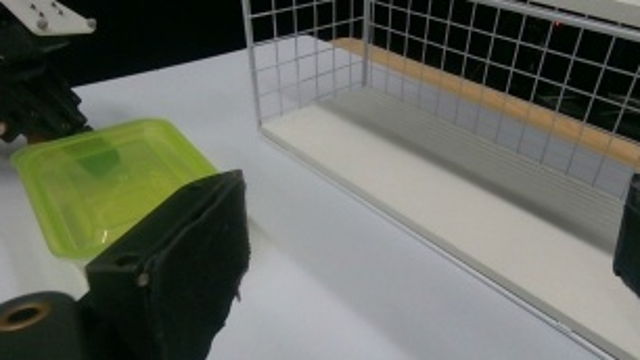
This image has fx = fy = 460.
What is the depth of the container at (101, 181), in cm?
33.3
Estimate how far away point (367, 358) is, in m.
0.269
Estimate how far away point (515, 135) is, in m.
0.495
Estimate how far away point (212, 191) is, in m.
0.081
